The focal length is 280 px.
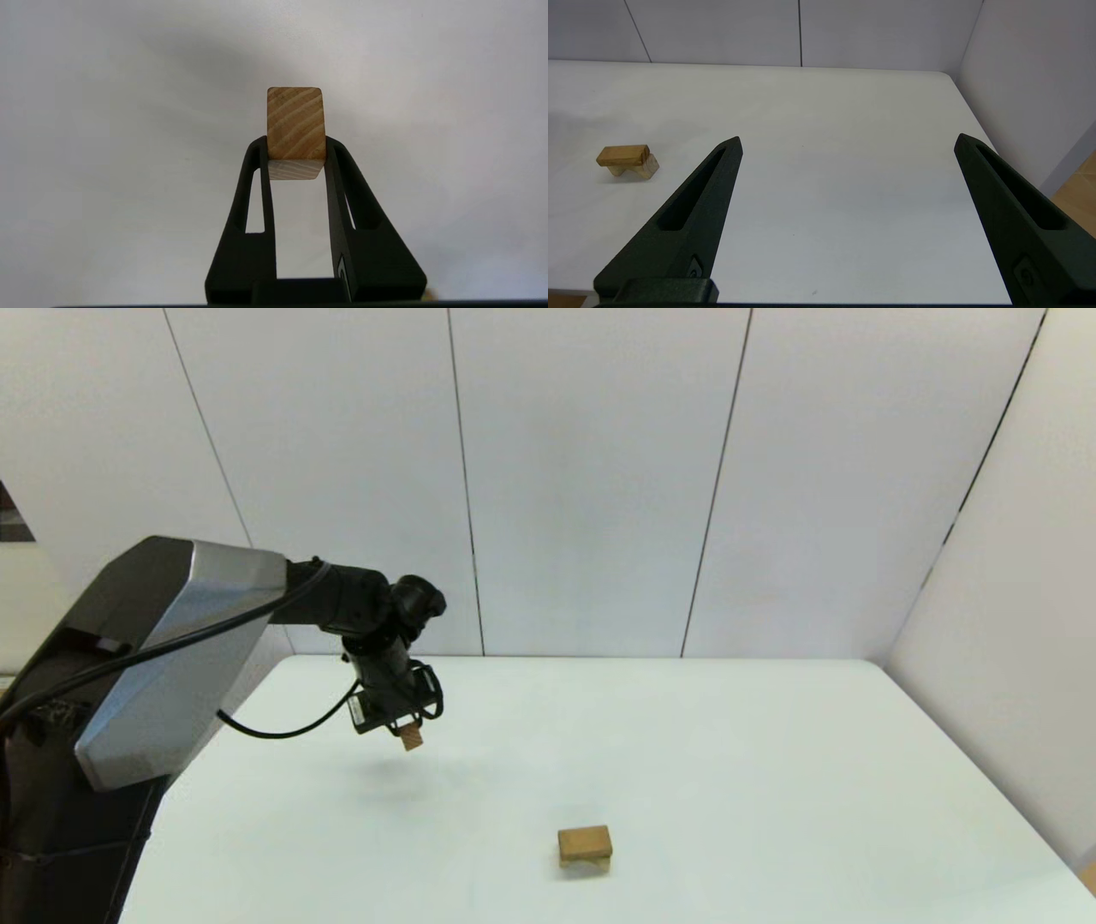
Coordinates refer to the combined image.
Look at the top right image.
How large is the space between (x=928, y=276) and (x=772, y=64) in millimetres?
547

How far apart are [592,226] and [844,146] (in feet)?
1.137

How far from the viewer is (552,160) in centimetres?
42.5

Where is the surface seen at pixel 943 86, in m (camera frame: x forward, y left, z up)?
(0.584, -0.256, 0.145)

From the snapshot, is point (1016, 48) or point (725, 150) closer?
point (725, 150)

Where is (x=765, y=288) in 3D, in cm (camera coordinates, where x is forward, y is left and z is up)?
(27.8, 5.8, -13.4)

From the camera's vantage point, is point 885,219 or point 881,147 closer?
point 885,219

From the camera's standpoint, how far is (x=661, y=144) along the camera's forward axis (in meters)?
0.448

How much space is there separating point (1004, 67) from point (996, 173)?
18.33 inches

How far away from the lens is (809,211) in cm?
34.8

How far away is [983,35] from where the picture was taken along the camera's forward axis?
528 millimetres

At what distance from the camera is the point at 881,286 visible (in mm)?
279

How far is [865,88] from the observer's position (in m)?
0.578

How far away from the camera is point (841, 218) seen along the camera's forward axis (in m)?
0.340

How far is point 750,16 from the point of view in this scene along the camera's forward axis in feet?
1.897

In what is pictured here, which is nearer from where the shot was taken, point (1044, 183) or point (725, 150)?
point (725, 150)

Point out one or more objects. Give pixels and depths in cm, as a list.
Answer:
- darker slab [622,154]: 36.7 cm
- pale arch [642,168]: 37.5 cm

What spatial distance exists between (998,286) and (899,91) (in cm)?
39.7
